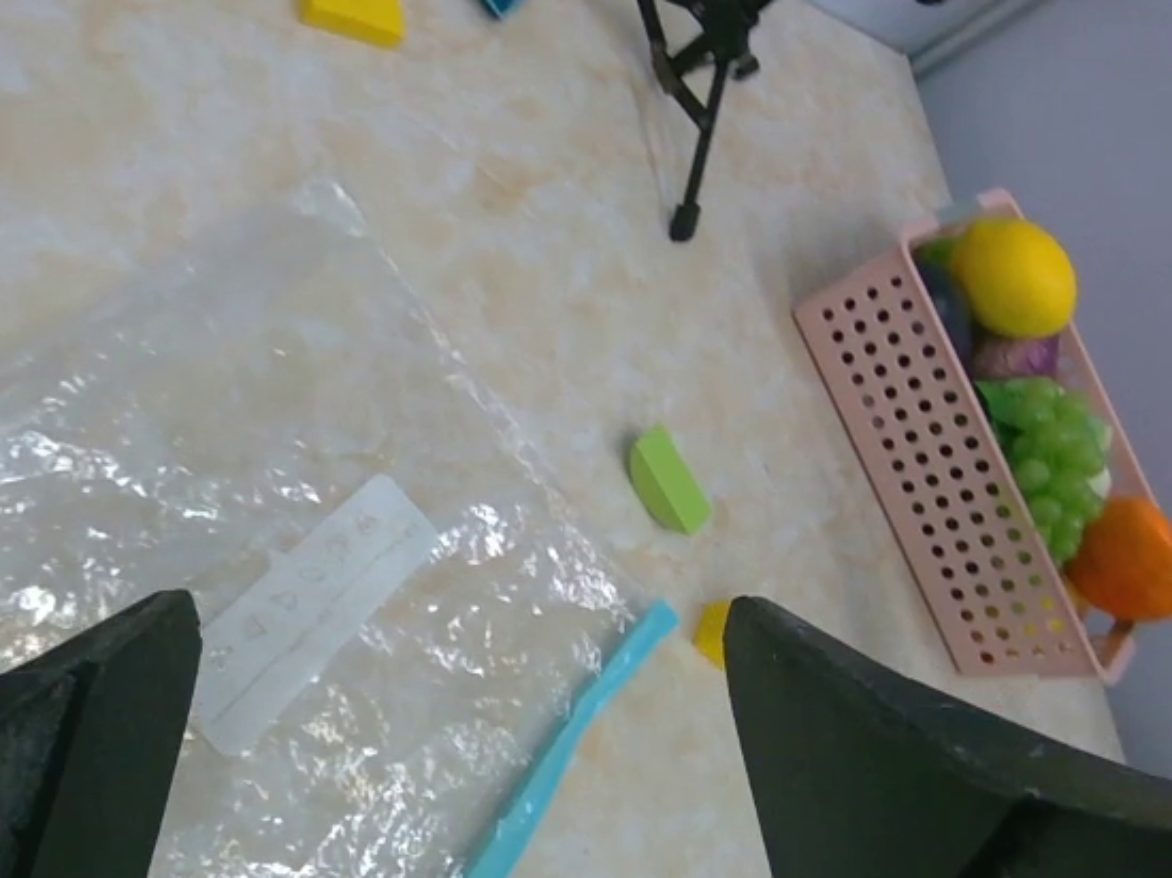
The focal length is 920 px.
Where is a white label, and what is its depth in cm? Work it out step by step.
Position in the image: (314, 608)
Endpoints: (263, 574), (339, 649)
Apparent size = sqrt((339 - 263)**2 + (649 - 574)**2) = 107 px
Physical size ~ 4.0 cm
Depth = focal length * physical size / apparent size = 920 * 4.0 / 107 = 34.4 cm
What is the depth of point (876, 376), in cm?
56.0
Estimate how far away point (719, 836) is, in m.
0.43
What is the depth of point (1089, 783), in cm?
7.9
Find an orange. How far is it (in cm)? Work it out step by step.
Position in the image: (1134, 561)
Endpoints: (1097, 519), (1163, 618)
Apparent size = sqrt((1163 - 1097)**2 + (618 - 519)**2) = 119 px
Physical size ~ 6.8 cm
Depth = focal length * physical size / apparent size = 920 * 6.8 / 119 = 52.6 cm
